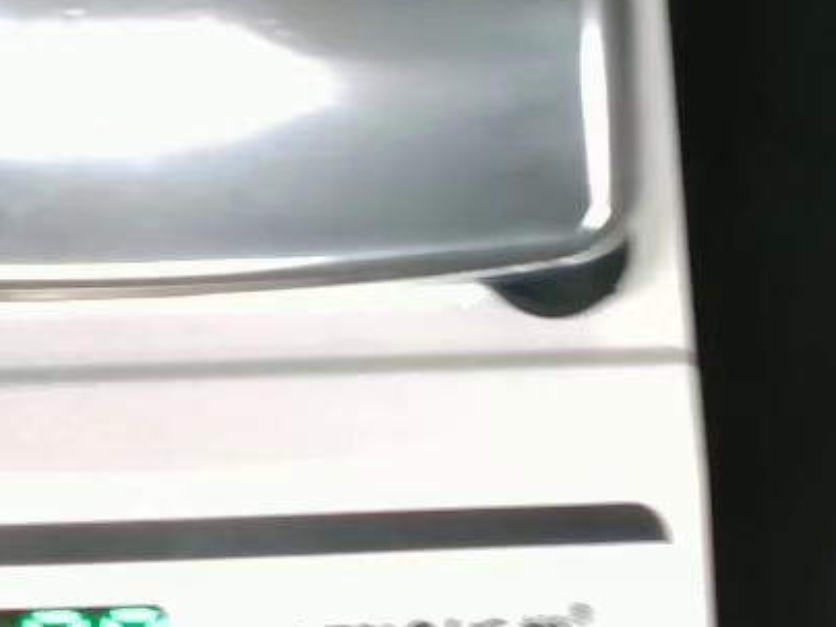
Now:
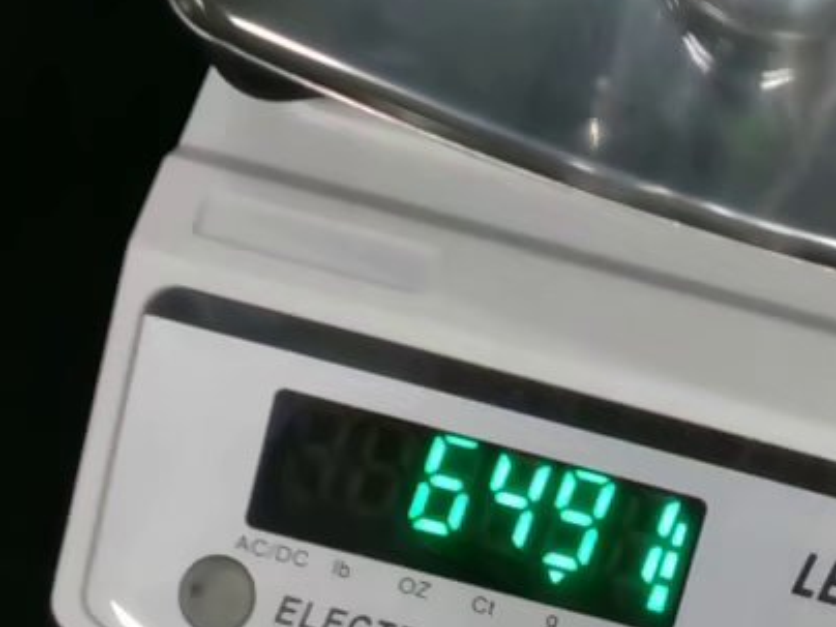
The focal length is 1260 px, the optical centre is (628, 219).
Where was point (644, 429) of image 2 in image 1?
[69, 546]
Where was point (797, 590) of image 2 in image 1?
out of view
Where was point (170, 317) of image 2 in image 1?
out of view
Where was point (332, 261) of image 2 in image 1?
out of view
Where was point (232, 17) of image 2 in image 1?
out of view
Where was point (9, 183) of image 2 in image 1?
out of view
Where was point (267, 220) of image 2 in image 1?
out of view
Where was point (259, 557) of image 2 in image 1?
out of view
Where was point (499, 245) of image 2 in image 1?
out of view
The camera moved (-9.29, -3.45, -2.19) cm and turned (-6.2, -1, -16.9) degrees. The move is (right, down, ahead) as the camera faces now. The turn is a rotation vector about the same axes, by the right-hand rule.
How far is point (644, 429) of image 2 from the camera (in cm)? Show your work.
Match in image 1: (69, 546)
Lens distortion: small
Without the rotation = (69, 546) rotated by (6.2, 1, 16.9) degrees = (53, 236)
Disparity in x = 53 - 644 = -591 px
Pixels from centre = 53 - 628 = -575 px
Depth = (focal length · move right - pixels from centre · move ahead) / disparity = (1260 · (-9.29) - (-575) · (-2.19)) / (-591) = (-11705.4 - 1259.25) / (-591) = -12964.65 / (-591) = 21.9 cm
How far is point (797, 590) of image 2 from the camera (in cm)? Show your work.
Match in image 1: out of view, so can't triangulate
Estimated depth ≈ 22.3 cm
